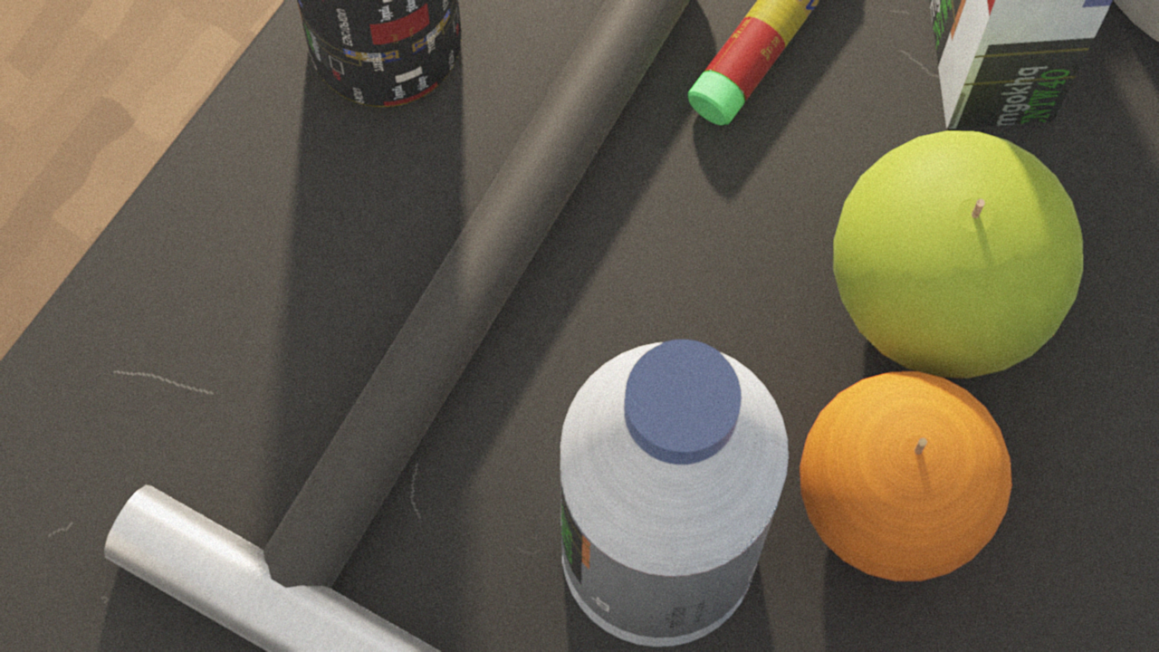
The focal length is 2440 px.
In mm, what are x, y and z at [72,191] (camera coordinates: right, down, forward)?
(-351, -93, 1688)

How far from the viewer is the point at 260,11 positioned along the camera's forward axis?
1.731 meters

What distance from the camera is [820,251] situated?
0.824 meters

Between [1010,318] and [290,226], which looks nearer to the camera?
[1010,318]

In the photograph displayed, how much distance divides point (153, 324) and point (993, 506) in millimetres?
283

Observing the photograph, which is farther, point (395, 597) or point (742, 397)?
point (395, 597)

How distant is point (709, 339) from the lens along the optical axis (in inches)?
32.04

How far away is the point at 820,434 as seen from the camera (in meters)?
0.757

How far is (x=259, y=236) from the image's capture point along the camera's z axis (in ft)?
2.705

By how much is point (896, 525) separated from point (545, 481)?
123 millimetres

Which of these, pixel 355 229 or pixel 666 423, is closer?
pixel 666 423

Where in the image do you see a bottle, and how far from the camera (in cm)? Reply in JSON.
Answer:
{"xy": [668, 490], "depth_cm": 64.4}

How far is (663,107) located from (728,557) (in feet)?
0.706

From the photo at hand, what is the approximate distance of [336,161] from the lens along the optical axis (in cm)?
83.3

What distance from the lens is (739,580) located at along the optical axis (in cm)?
72.8

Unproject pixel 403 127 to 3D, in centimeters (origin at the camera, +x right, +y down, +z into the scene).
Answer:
(-6.0, -6.8, 83.7)

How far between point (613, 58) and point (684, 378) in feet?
0.721

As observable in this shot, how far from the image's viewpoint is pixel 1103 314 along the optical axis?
0.817 meters
